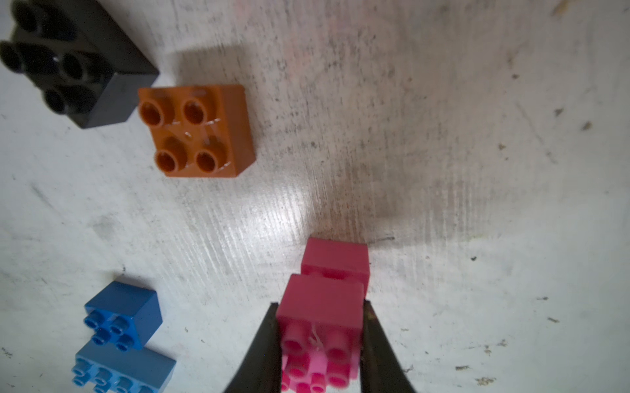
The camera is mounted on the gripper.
**Question:** How far is the pink brick at (320,306) from where the picture was taken?
1: 31 centimeters
2: 9 centimeters
3: 16 centimeters
4: 5 centimeters
**Answer:** 2: 9 centimeters

**Question:** How far is pixel (498,283) from the pink brick at (320,306)?
1: 10 centimeters
2: 24 centimeters
3: 15 centimeters
4: 6 centimeters
**Answer:** 1: 10 centimeters

**Question:** Please tell me whether pixel (498,283) or pixel (95,325) is farther from the camera.
1: pixel (95,325)
2: pixel (498,283)
**Answer:** 1: pixel (95,325)

